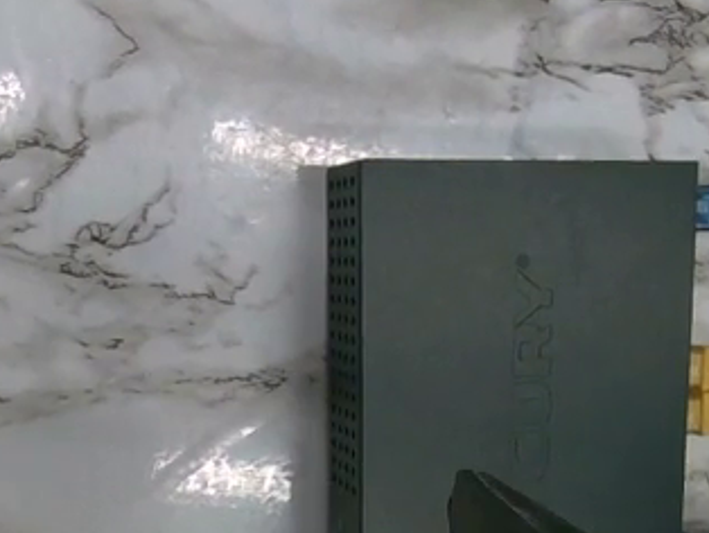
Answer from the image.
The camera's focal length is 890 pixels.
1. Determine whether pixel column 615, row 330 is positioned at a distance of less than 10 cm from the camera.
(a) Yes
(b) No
b
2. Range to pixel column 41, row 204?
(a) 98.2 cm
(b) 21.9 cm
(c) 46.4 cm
b
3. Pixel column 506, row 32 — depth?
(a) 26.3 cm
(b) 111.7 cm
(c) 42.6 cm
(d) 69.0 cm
a
